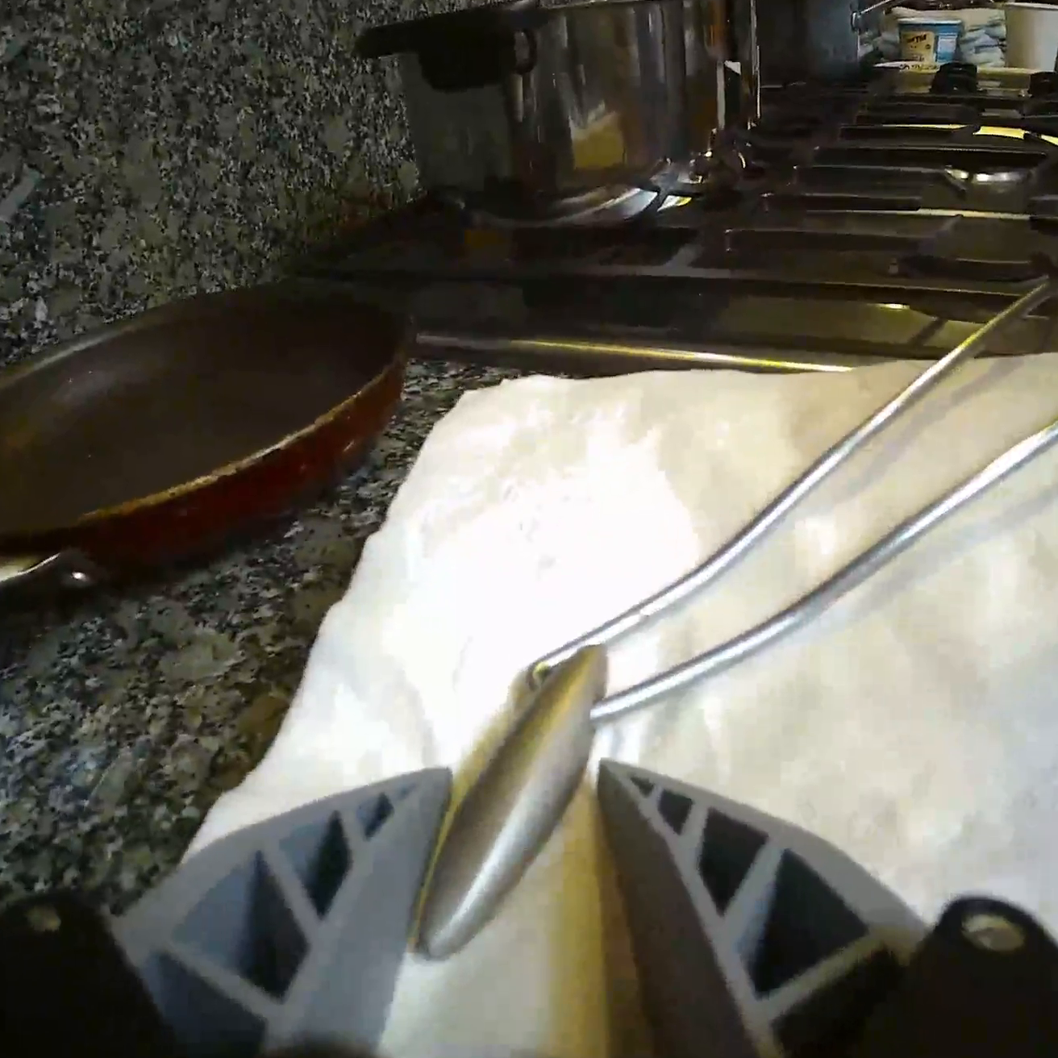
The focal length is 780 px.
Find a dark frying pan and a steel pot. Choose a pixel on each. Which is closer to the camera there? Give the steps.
Dark frying pan: at (146, 440), depth ≈ 31.4 cm
Steel pot: at (540, 106), depth ≈ 35.2 cm
Compare the depths: 31.4 < 35.2
Answer: dark frying pan
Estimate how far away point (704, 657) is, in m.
0.125
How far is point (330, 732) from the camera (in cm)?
12.4
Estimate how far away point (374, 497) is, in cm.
27.5
